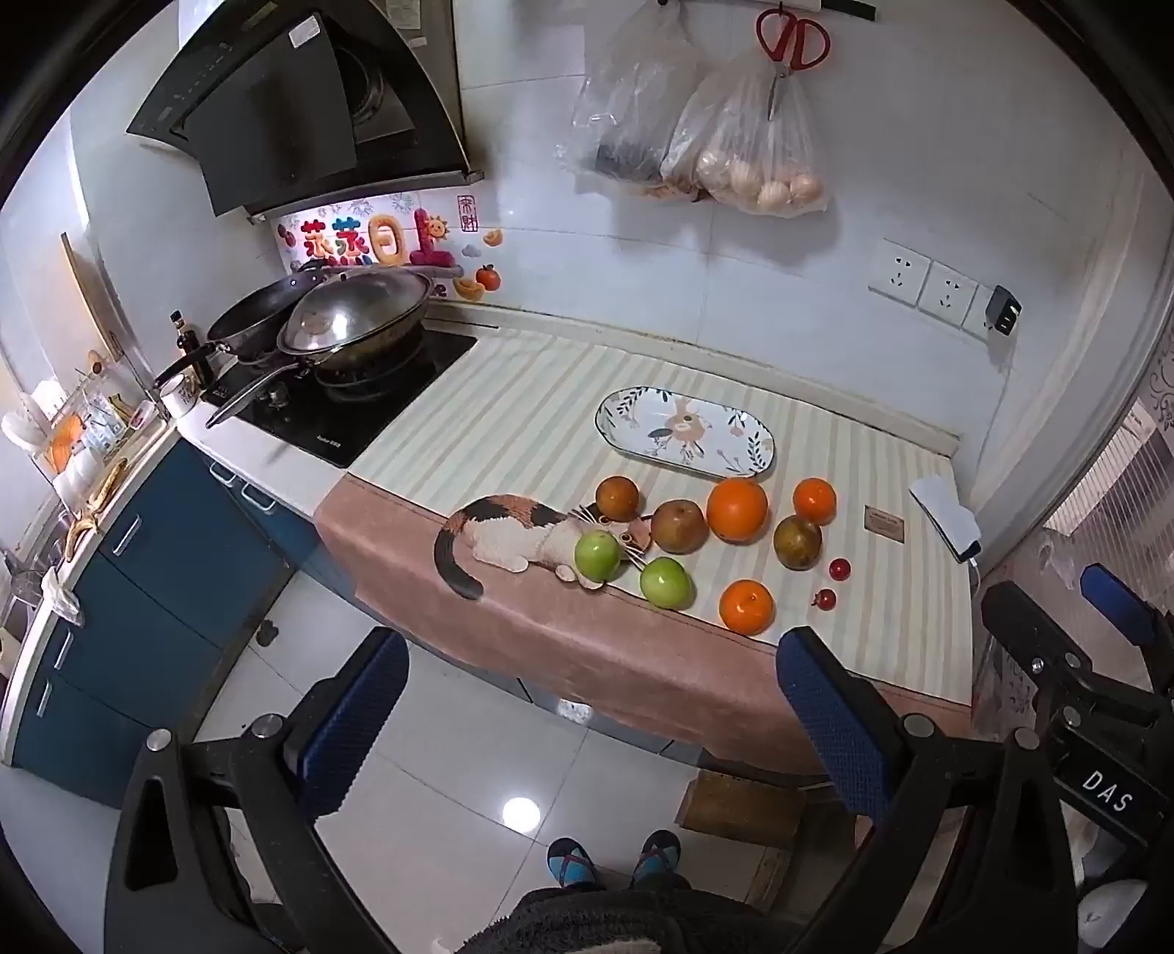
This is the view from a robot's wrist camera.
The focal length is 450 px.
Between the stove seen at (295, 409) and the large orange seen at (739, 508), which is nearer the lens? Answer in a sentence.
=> Between the large orange seen at (739, 508) and the stove seen at (295, 409), the one more in the foreground is the large orange.
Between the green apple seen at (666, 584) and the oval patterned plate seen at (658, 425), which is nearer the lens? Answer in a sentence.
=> Between the oval patterned plate seen at (658, 425) and the green apple seen at (666, 584), the one more in the foreground is the green apple.
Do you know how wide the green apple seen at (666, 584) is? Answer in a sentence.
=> Width-wise, the green apple seen at (666, 584) comes in at 5.3 centimeters.
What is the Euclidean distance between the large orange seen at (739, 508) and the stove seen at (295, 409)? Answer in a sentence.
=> distance from the large orange seen at (739, 508) to the stove seen at (295, 409) is roughly 82.8 centimeters
